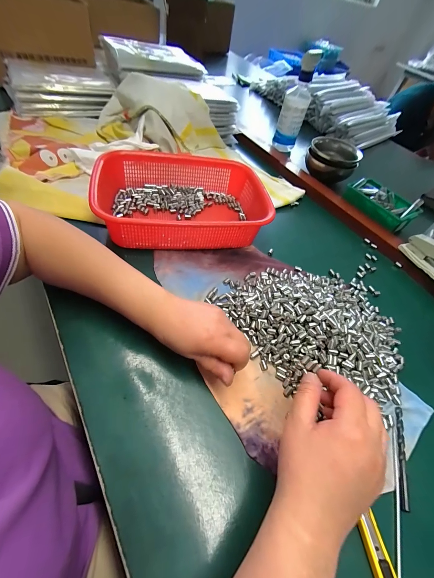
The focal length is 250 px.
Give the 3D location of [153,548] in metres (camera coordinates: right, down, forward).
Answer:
(-0.051, 0.209, 0.202)

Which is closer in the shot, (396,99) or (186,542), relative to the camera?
(186,542)

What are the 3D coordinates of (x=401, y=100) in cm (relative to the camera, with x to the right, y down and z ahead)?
(95.9, -97.9, 130.4)

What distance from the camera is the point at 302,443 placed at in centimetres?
19.8

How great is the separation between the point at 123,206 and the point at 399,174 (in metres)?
1.221

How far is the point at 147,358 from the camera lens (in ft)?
0.983

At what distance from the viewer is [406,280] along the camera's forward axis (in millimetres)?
498

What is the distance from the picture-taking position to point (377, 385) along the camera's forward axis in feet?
1.048

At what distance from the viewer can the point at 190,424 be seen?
0.268m

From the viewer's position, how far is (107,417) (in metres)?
0.255

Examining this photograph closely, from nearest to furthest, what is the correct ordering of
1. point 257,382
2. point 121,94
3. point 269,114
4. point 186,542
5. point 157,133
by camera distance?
1. point 186,542
2. point 257,382
3. point 157,133
4. point 121,94
5. point 269,114

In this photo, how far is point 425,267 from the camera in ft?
1.507

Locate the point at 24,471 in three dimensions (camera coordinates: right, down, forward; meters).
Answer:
(-0.156, 0.148, 0.203)

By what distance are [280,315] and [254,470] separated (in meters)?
0.177

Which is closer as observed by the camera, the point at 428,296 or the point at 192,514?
the point at 192,514

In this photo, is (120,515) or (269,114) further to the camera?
(269,114)

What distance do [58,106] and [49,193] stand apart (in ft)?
1.205

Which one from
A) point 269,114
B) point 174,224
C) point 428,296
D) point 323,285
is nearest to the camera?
point 174,224

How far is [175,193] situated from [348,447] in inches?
18.90

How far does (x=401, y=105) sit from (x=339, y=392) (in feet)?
5.745

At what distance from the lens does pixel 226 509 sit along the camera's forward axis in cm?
22.7

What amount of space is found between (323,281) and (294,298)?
9.0 cm

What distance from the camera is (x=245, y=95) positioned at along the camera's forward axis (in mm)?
1129
